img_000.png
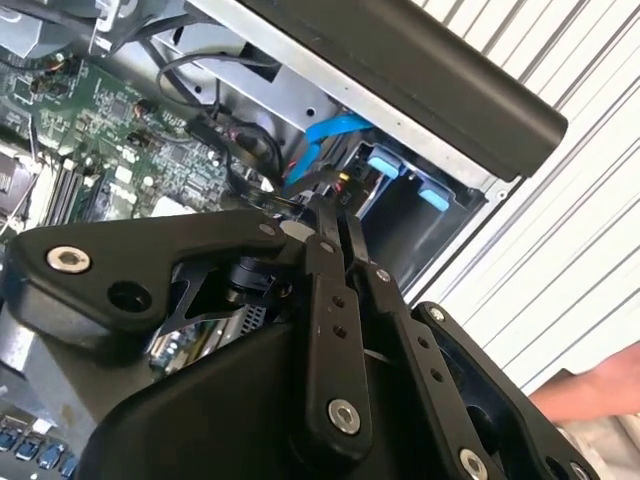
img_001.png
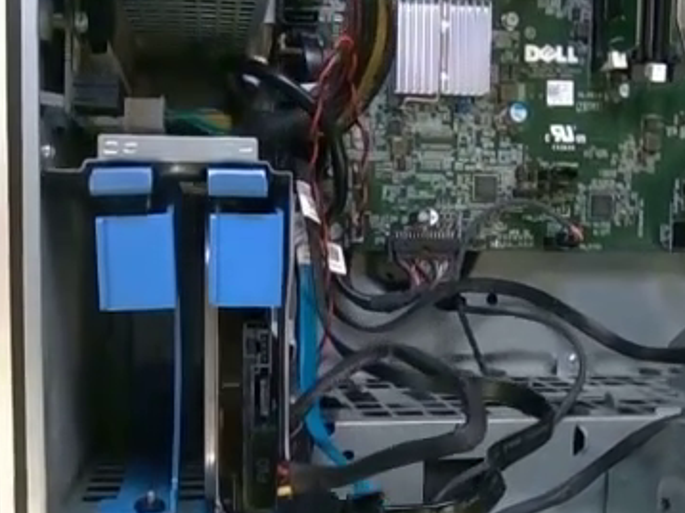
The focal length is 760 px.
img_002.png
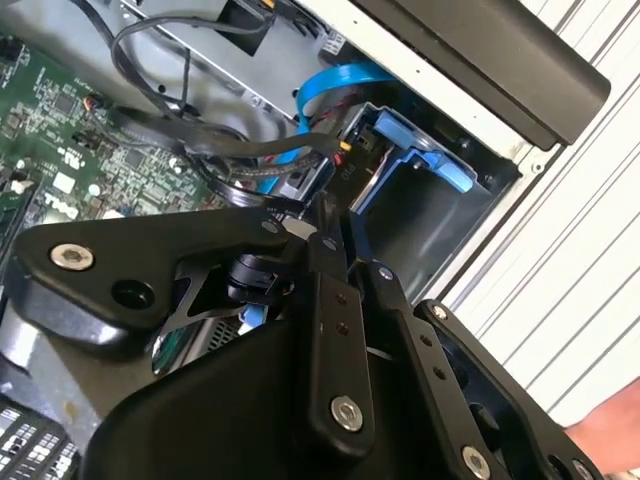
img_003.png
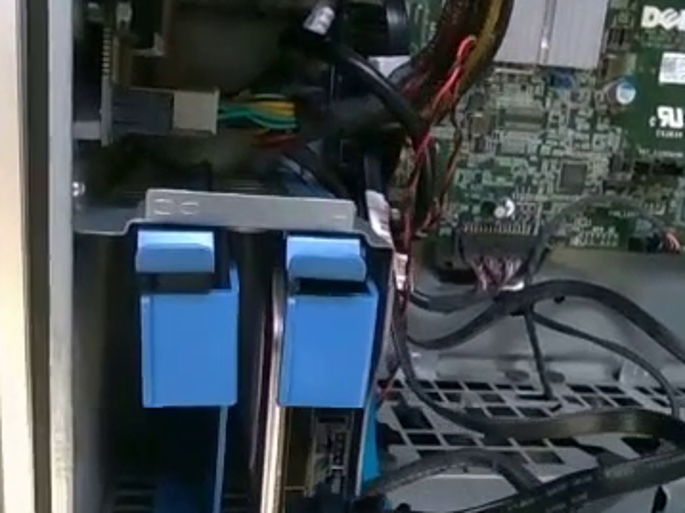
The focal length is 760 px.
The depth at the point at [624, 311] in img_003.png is 34.9 cm.
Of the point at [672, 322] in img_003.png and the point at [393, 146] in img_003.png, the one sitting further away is the point at [672, 322] in img_003.png.
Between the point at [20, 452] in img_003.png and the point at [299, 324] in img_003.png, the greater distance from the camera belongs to the point at [20, 452] in img_003.png.
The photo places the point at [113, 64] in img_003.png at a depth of 16.5 cm.
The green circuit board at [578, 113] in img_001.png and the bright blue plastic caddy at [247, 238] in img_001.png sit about 22.7 cm from each other.
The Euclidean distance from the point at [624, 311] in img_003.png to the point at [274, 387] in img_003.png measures 22.5 cm.
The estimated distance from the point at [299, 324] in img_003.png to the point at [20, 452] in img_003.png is 20.5 cm.
